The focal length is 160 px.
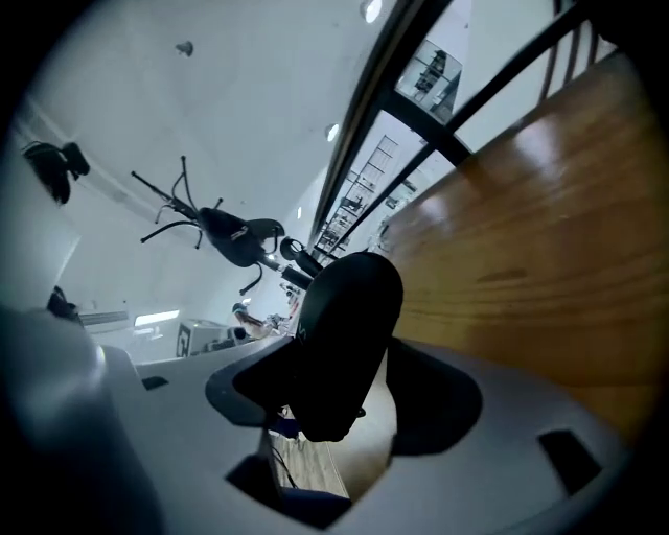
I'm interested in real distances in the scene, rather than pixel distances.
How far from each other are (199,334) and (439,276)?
0.322 metres

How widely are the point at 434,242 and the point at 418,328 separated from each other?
148mm

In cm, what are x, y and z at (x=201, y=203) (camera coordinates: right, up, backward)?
(-285.1, 123.8, -253.5)

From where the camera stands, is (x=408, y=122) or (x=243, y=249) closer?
(x=408, y=122)

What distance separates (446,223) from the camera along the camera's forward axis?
0.785 ft

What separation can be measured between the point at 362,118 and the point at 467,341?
1.666ft

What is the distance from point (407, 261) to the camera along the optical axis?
0.998 feet

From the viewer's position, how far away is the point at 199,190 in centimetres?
234.4

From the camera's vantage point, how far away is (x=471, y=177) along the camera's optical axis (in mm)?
213

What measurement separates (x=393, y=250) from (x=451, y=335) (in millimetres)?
269

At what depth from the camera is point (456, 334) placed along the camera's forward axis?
0.137 meters

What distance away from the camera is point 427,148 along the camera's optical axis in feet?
1.121

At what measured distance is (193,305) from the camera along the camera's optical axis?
324.9cm

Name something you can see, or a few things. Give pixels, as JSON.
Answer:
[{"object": "case", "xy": [340, 335]}]

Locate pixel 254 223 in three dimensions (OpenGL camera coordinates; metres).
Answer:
(-0.296, 0.140, -0.505)

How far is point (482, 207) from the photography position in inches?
6.79

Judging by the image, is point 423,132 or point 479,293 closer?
point 479,293

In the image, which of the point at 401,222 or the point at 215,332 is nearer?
the point at 215,332
